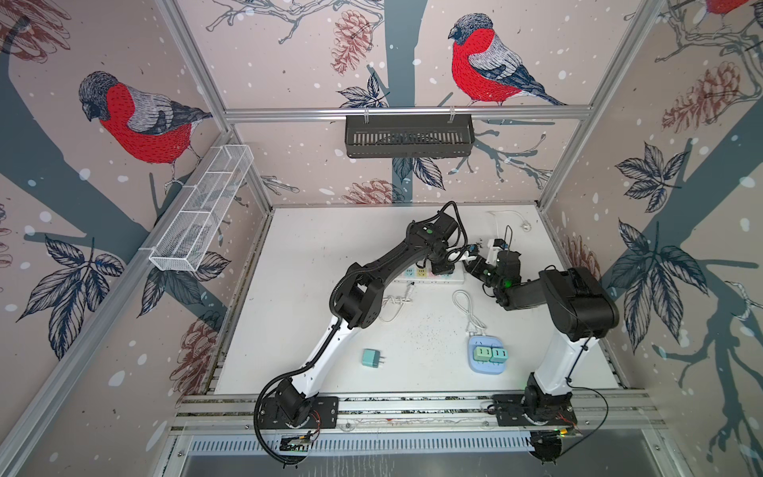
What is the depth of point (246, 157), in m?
0.90
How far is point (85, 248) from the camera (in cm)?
54.4
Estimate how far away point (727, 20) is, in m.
0.56
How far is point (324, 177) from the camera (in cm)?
116.9
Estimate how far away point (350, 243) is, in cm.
110.2
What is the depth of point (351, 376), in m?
0.83
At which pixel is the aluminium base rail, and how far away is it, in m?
(471, 413), 0.758 m
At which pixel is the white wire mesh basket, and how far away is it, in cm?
(183, 249), 70.9 cm
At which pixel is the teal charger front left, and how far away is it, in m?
(370, 358), 0.818 m
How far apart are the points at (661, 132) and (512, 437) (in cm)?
82.2
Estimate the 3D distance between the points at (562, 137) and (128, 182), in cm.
128.1
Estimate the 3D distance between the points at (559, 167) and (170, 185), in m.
1.29
